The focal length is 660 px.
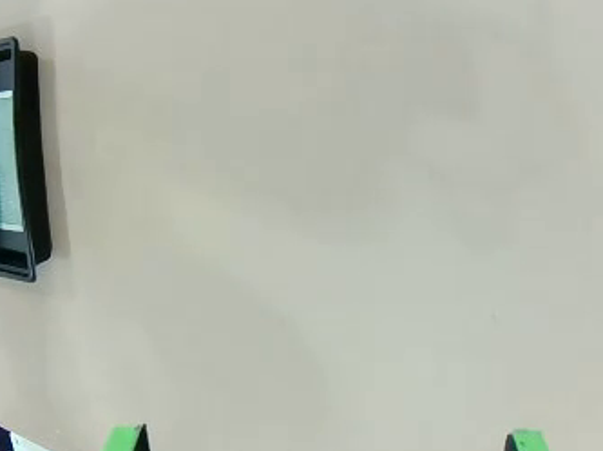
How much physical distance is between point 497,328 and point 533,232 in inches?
2.12

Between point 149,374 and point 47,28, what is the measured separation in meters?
0.274

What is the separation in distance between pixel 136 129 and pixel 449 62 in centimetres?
21.9

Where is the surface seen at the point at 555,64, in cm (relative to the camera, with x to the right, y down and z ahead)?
(11.5, -7.5, 27.6)

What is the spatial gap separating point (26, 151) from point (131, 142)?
0.107 m

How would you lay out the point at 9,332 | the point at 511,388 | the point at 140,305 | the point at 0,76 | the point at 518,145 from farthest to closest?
the point at 9,332 → the point at 0,76 → the point at 140,305 → the point at 511,388 → the point at 518,145

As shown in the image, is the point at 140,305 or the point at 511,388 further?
the point at 140,305

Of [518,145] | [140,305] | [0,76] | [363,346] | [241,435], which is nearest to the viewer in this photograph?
[518,145]

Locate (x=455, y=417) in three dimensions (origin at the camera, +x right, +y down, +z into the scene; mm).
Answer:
(84, 105, 338)

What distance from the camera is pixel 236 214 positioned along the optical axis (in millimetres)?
391

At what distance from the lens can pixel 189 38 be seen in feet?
1.264

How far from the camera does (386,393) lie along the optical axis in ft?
1.175

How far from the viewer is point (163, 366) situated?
1.497 ft

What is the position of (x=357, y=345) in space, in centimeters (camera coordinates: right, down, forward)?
(3.2, 6.8, 36.3)

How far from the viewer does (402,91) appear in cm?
31.9

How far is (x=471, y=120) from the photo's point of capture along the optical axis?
0.303 m

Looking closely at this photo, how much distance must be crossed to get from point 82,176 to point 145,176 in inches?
2.68

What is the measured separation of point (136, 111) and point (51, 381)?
10.85 inches

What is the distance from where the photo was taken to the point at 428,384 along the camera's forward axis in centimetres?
34.3

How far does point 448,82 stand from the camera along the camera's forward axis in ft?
1.002

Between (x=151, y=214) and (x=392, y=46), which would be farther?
(x=151, y=214)

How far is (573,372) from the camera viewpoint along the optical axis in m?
0.297

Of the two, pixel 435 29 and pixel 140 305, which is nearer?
pixel 435 29
